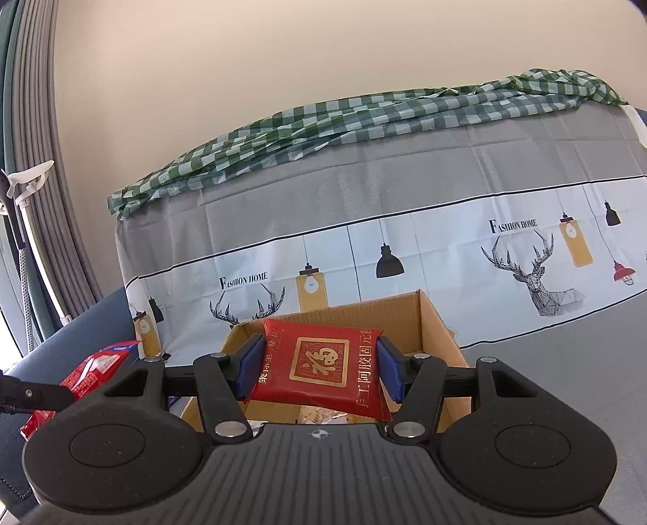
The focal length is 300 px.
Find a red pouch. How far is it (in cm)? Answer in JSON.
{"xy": [326, 367], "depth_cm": 12.3}
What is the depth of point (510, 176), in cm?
56.2
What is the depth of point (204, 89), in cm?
73.9
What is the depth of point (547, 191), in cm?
53.9
